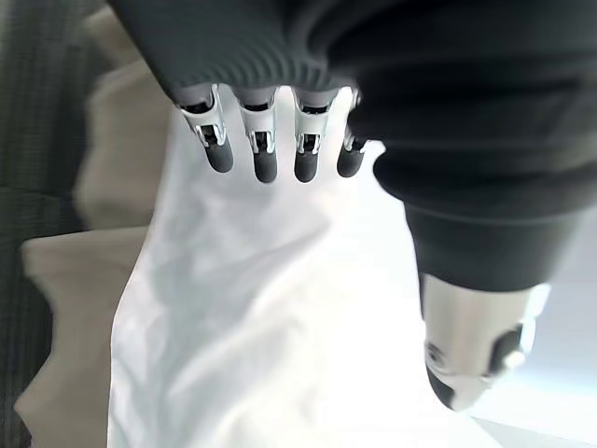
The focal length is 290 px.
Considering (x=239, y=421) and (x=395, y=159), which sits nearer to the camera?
(x=395, y=159)

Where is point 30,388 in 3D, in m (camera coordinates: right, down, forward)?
(-0.348, 0.188, 0.367)

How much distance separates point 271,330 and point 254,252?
75mm

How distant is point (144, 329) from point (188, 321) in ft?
0.151

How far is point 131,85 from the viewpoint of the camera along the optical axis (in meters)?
0.382

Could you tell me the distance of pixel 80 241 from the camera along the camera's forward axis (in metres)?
0.358

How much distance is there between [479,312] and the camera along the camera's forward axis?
68 mm

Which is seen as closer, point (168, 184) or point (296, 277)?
point (296, 277)

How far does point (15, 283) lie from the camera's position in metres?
0.579

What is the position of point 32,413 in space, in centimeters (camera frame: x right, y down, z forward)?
(-33.1, 21.0, 35.0)

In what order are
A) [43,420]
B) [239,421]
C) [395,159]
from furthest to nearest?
[43,420] → [239,421] → [395,159]

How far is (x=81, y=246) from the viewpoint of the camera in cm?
35.8

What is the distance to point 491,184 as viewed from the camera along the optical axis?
5.2cm

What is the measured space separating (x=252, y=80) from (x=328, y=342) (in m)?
0.246

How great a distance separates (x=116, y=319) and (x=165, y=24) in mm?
298

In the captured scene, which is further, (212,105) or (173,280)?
(173,280)

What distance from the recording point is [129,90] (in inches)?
15.07

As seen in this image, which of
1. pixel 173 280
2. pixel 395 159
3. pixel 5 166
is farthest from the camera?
pixel 5 166

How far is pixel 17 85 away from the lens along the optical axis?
1.868 feet

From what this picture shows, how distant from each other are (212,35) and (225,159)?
0.332 ft

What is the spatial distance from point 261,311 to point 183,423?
0.389 feet

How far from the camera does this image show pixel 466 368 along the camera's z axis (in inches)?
3.17

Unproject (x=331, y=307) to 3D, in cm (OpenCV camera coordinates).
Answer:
(2.6, 6.4, 28.0)
